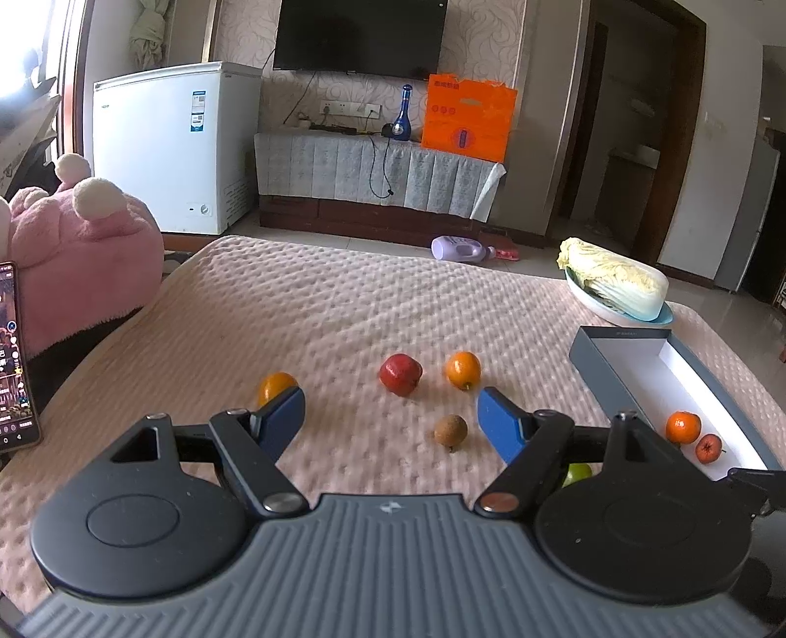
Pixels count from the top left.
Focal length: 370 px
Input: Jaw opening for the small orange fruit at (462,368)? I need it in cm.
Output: 3.2cm
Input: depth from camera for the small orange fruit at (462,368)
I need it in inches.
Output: 12.6in
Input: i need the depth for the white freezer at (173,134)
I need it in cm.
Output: 135.1cm
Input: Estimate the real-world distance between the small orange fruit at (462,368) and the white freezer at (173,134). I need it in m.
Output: 1.731m
